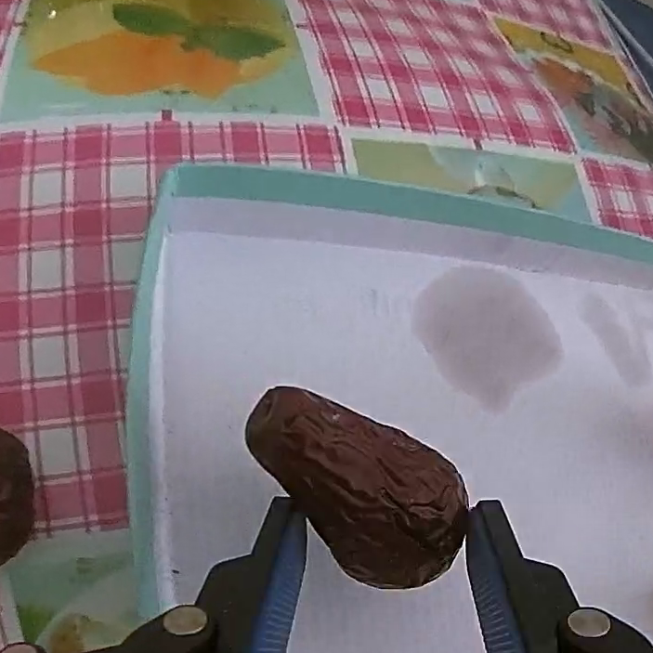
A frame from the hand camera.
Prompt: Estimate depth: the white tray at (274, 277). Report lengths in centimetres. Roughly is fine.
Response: ~17 cm.

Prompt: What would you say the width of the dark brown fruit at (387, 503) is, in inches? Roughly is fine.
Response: ~1 in.

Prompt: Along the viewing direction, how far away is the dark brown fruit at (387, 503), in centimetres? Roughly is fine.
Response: ~11 cm.

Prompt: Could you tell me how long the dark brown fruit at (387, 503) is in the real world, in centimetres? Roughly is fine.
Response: ~5 cm.

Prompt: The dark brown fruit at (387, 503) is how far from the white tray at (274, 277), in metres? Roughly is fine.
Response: ~0.08 m.

